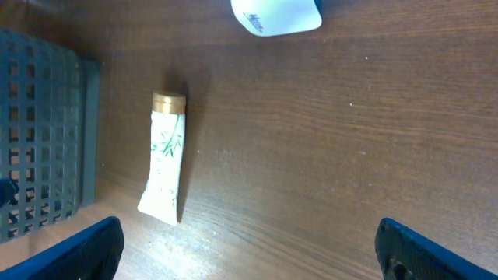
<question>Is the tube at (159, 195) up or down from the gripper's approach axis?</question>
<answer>down</answer>
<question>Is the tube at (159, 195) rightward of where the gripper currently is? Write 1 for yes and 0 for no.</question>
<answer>0</answer>
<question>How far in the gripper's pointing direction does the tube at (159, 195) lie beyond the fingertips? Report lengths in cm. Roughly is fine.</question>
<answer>25 cm</answer>
